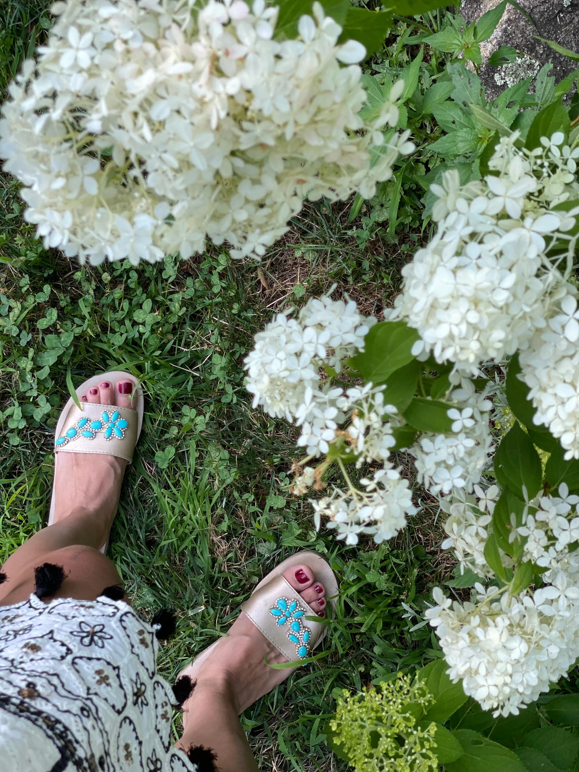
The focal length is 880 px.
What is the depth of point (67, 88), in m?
0.488
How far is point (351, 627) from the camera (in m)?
1.057
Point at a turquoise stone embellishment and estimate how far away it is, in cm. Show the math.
Position in the image: (93, 428)
Opposite edges: (56, 438), (126, 421)
Size in the image = sqrt((126 - 56)**2 + (438 - 421)**2) = 72 px
Actual size ~ 9.1 cm
Distance = focal length * actual size / size in the image = 880 * 9.1 / 72 = 111.2 cm
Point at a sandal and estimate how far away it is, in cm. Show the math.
Position in the image: (99, 427)
Opposite edges: (48, 524), (133, 376)
Size in the image = sqrt((133 - 48)**2 + (524 - 376)**2) = 171 px
Actual size ~ 21.9 cm
Distance = focal length * actual size / size in the image = 880 * 21.9 / 171 = 112.7 cm
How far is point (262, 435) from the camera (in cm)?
108.3
